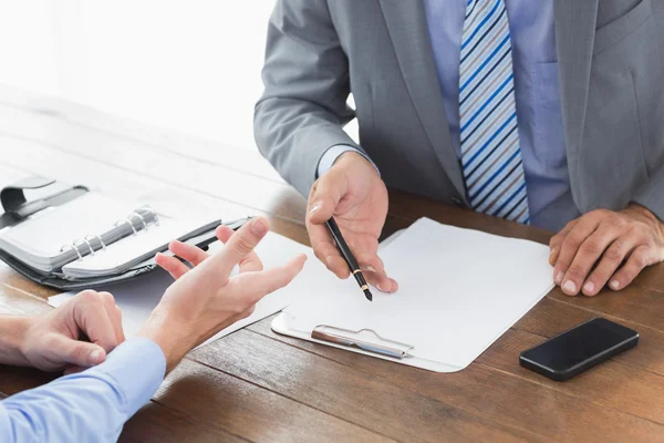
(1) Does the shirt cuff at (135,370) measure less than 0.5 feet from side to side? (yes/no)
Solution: yes
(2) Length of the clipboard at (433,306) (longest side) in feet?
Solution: 1 foot.
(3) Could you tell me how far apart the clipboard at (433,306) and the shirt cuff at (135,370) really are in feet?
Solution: approx 1 foot
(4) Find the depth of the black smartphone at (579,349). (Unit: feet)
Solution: I'd estimate 4 feet.
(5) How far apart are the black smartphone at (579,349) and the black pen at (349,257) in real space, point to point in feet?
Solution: The distance is about 1 foot.
